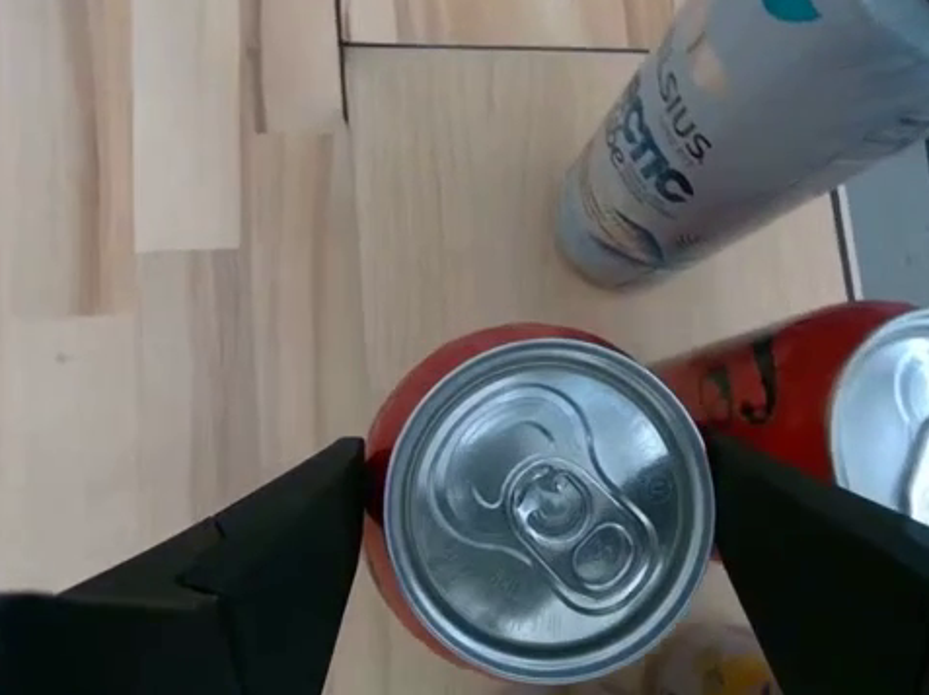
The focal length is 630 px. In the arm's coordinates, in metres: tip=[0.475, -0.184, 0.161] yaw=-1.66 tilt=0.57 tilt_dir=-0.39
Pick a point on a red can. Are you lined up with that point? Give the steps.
Red can: at (538, 505)
Spot straight below the gripper: (545, 461)
Error right in the image: about -0.003 m
Error up in the image: about -0.007 m
Image right, in the arm's axes = (cos(yaw), sin(yaw)) = (cos(-1.66), sin(-1.66)) = (-0.089, -0.996)
Image up, in the arm's axes = (-sin(yaw), cos(yaw)) = (0.996, -0.089)
Move = error right * image right + error up * image up = -0.003 * (-0.089, -0.996) + (-0.007) * (0.996, -0.089) = (-0.007, 0.004) m
Goal = tip + move = (0.475, -0.184) + (-0.007, 0.004) = (0.468, -0.180) m
Distance to move = sqrt((-0.007)^2 + 0.004^2) = 0.008 m
Lined up (within 0.02 m)? 0.008 < 0.02, so yes
